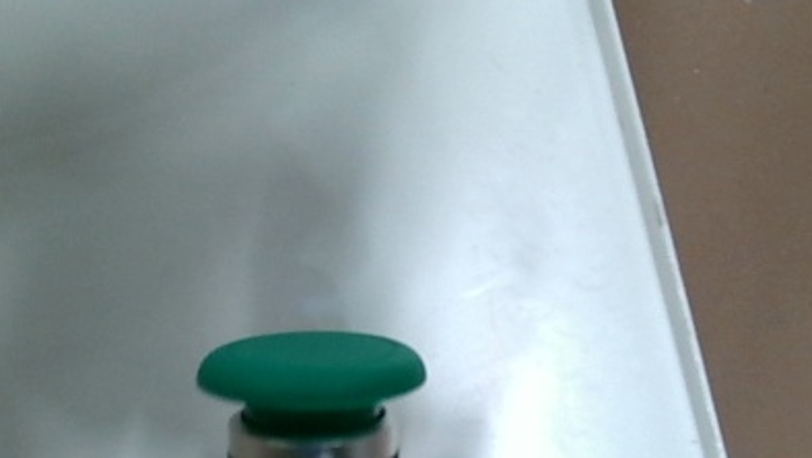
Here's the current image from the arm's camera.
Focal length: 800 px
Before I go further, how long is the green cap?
4.0 cm
